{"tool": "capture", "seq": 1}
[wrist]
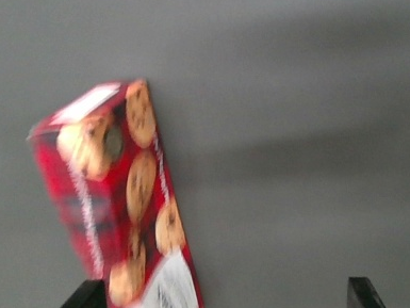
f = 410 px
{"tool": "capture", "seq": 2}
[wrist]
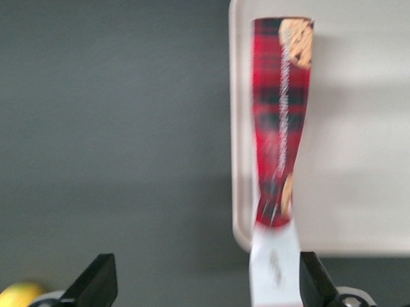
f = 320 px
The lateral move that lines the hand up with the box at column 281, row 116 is 0.05 m to the right.
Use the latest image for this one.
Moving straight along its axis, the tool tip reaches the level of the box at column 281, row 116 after 0.06 m.
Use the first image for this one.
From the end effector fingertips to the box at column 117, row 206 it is 0.13 m.
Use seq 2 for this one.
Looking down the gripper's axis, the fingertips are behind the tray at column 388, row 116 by 0.14 m.
